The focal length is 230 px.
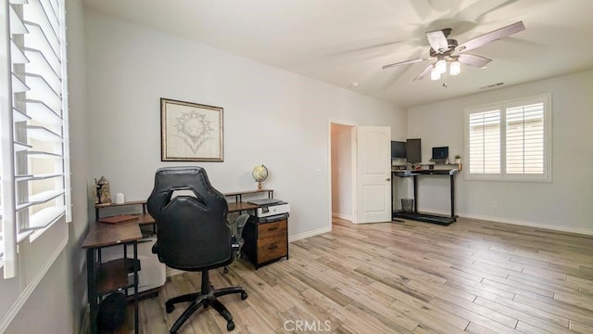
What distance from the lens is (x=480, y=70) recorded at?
379 centimetres

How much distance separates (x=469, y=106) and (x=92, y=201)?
6.75 metres

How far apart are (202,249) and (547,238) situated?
204 inches

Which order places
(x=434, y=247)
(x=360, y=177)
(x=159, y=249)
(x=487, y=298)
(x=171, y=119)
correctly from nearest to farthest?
(x=159, y=249)
(x=487, y=298)
(x=171, y=119)
(x=434, y=247)
(x=360, y=177)

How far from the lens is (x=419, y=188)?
6016 millimetres

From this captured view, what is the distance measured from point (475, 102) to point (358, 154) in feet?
9.43

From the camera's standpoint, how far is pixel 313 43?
292cm

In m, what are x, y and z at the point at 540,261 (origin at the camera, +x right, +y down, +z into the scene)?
(3.07, 1.18, 2.91)

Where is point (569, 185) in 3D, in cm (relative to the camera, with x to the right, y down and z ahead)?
(483, 32, 410)

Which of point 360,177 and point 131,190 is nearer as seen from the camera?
point 131,190

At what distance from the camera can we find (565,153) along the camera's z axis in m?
4.13

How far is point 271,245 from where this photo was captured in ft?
9.61

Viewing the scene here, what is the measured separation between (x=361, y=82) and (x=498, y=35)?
2201 millimetres

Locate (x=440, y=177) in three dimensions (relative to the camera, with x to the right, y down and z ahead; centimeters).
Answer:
(350, 26, 562)

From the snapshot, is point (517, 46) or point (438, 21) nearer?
point (438, 21)

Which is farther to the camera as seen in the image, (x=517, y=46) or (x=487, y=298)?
(x=517, y=46)

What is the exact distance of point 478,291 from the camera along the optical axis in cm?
227

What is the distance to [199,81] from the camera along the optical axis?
2.90 meters

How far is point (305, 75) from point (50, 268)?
3.77 meters

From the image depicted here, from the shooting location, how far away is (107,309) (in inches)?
68.0

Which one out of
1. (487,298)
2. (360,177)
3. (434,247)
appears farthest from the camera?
(360,177)

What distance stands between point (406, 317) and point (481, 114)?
5.00 m

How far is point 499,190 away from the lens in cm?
481
